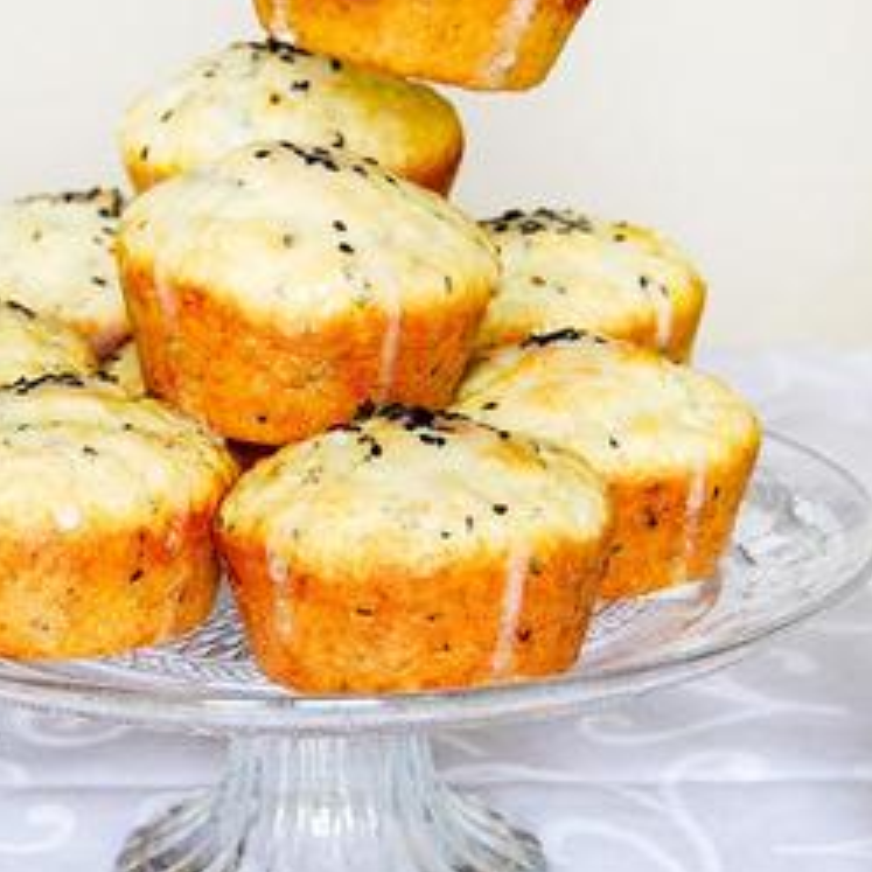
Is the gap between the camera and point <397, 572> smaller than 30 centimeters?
No
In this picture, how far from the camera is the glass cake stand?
79.6 centimeters
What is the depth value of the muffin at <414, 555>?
74.9 centimeters
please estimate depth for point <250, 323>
80.3 centimeters
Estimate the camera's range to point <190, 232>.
81.7 centimeters
